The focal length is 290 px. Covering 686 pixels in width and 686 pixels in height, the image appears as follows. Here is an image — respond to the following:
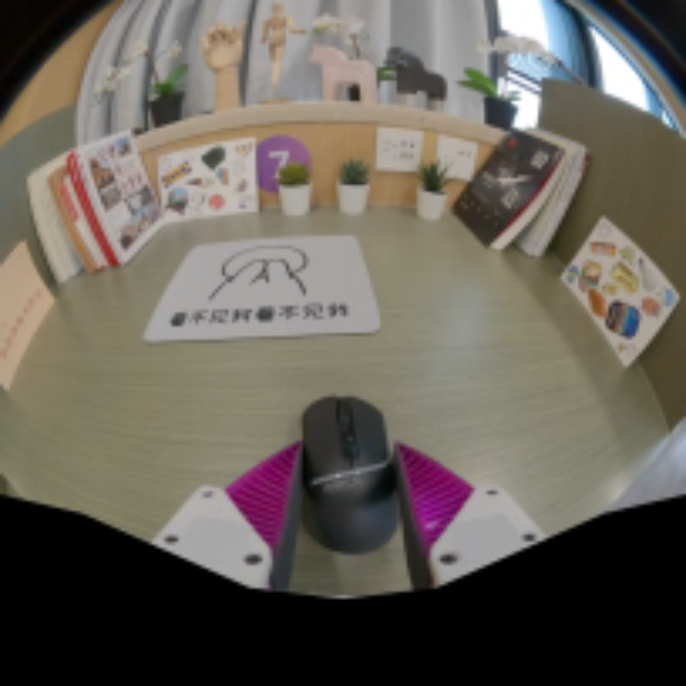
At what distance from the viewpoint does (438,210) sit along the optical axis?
0.479 meters

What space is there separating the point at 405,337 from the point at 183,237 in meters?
0.415

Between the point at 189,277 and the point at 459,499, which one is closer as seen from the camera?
the point at 459,499

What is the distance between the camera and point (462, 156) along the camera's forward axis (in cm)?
45.7

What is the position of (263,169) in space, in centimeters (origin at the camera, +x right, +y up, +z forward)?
(-14.7, 31.9, 46.3)

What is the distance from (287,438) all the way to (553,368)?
0.919 feet

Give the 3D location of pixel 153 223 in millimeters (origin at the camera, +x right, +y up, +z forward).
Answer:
(-372, 229, 450)

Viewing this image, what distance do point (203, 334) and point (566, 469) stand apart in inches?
14.68

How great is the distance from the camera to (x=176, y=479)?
6.99 inches

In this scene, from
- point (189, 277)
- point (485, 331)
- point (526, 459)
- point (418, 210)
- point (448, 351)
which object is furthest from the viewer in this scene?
point (418, 210)

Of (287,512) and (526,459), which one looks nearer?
(287,512)

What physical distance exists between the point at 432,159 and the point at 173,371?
54.9cm

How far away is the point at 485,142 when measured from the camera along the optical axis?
0.434 meters

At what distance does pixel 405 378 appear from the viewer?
0.253 m

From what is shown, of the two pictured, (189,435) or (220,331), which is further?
(220,331)

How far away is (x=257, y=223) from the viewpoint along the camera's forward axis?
46.3 centimetres

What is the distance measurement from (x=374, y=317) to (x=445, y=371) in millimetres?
92

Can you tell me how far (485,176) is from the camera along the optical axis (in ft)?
1.494

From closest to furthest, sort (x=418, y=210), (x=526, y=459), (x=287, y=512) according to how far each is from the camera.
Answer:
1. (x=287, y=512)
2. (x=526, y=459)
3. (x=418, y=210)

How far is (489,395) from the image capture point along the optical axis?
0.240 metres

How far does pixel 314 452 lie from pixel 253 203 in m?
0.496

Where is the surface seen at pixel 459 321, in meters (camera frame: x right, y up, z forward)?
(0.128, 0.023, 0.307)

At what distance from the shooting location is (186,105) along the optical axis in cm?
60.5
